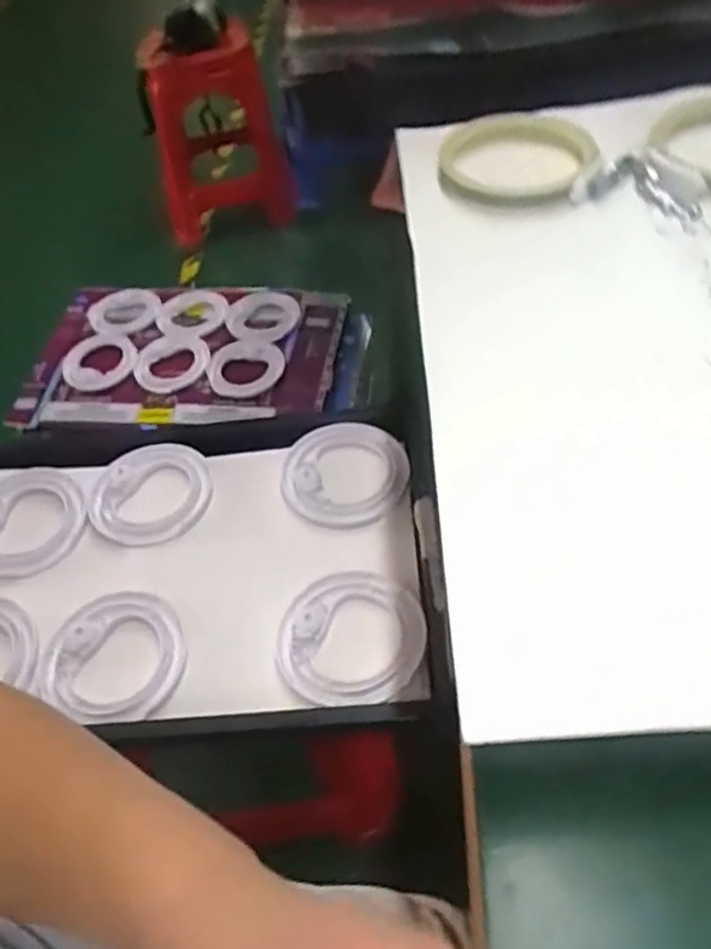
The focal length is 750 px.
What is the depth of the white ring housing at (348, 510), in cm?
79.7
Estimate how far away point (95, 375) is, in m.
1.330
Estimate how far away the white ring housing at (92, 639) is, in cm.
69.2
